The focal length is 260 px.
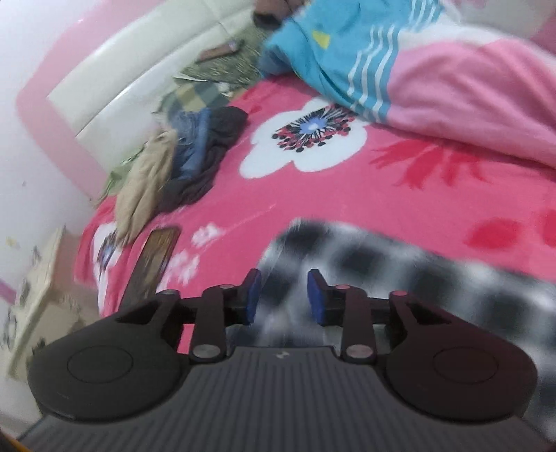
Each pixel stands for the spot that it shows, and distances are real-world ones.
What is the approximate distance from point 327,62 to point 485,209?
335 mm

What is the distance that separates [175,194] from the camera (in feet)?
1.36

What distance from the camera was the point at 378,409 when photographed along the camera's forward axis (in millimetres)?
38

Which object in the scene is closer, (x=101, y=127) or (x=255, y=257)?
(x=255, y=257)

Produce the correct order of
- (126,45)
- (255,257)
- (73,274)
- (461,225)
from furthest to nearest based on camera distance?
(126,45), (73,274), (255,257), (461,225)

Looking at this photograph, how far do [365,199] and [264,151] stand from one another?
211 millimetres

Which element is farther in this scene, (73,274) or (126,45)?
(126,45)

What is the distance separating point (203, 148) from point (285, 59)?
0.25 metres

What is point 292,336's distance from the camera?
19.4 cm

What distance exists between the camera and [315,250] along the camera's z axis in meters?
0.24

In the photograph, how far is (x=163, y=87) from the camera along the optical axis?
73.3 centimetres

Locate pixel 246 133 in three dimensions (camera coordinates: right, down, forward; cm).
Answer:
(-7.0, -16.0, 50.0)

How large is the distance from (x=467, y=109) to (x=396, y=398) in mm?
287

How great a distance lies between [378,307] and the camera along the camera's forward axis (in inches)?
3.16

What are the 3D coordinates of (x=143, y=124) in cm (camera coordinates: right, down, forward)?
(-45.5, -29.5, 73.6)

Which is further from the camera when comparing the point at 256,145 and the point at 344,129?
the point at 256,145

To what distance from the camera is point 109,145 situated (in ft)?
2.29

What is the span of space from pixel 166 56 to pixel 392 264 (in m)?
0.91

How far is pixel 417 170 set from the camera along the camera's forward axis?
266 mm

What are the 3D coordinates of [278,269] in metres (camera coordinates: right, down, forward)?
(-0.002, 0.053, 0.245)

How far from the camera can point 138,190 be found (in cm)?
40.8

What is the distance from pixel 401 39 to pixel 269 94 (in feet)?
1.21

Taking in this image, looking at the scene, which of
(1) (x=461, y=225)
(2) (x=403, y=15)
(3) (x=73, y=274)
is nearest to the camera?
(1) (x=461, y=225)
